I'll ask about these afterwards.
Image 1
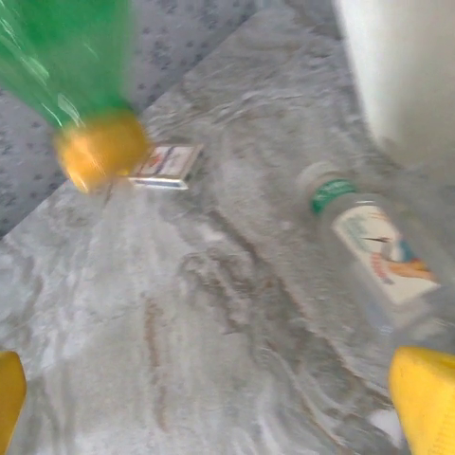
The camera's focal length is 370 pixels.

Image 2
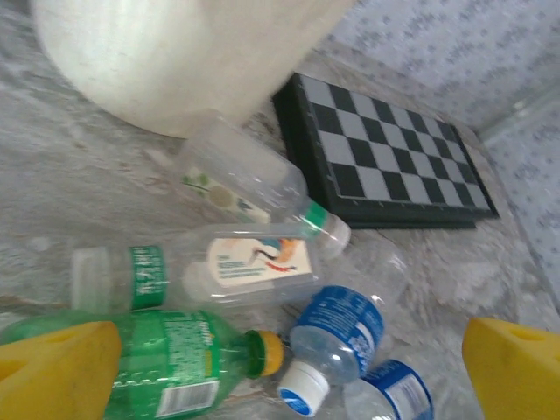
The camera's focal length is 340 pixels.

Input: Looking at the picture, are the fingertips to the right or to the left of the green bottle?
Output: right
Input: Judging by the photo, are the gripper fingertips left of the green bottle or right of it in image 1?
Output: right
